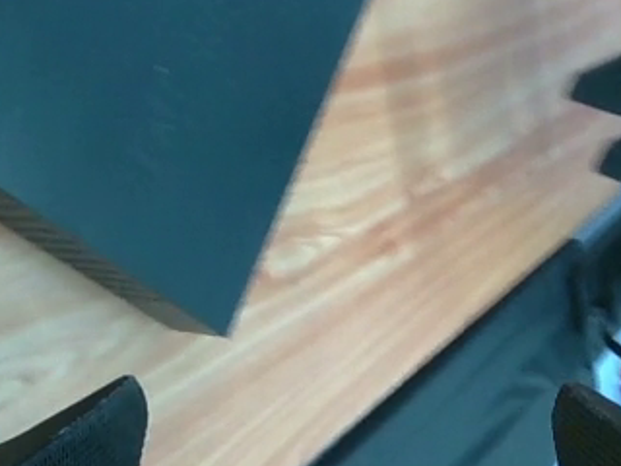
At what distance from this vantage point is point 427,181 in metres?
0.329

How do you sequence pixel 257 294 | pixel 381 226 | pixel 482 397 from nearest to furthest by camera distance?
pixel 257 294 → pixel 381 226 → pixel 482 397

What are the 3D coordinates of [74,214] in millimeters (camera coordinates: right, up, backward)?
(-53, 4, -175)

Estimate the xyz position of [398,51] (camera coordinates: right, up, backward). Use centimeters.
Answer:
(3.6, 7.3, -31.0)

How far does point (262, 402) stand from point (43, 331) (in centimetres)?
8.6

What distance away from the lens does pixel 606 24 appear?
48.1 cm

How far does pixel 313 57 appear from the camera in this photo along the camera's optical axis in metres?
0.234

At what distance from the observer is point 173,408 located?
22.7 centimetres

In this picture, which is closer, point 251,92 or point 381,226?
point 251,92

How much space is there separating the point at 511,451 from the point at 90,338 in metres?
0.262

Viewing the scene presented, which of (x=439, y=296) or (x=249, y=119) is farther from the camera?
(x=439, y=296)

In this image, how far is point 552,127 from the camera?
0.425 meters

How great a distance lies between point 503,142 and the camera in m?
0.380

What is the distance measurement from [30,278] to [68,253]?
13 millimetres

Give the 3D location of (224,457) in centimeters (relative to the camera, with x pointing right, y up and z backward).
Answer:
(-2.8, -7.3, -24.3)

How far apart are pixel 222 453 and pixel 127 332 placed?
0.056 m

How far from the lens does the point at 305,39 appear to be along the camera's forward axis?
0.232 m

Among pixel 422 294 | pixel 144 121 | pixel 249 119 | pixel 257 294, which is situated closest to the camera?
pixel 144 121

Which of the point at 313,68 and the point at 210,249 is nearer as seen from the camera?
the point at 210,249

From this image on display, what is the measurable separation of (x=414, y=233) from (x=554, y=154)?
0.147 metres

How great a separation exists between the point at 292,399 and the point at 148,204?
107 mm

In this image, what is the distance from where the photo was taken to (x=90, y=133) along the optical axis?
0.585 feet

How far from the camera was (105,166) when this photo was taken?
181mm
